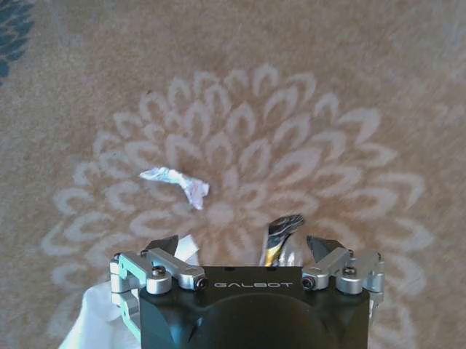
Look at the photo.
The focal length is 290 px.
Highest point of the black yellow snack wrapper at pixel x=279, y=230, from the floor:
55 mm
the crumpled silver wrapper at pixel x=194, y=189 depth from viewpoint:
349 mm
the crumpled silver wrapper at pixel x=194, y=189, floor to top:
21 mm
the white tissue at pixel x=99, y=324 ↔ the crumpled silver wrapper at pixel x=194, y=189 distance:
174 mm
